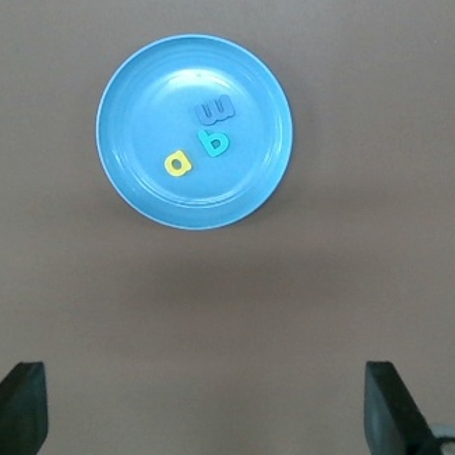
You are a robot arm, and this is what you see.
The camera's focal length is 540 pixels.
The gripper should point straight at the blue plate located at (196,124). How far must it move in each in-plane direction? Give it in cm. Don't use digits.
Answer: Left: four centimetres; up: seven centimetres.
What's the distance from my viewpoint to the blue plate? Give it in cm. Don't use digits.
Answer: Fifty-six centimetres.
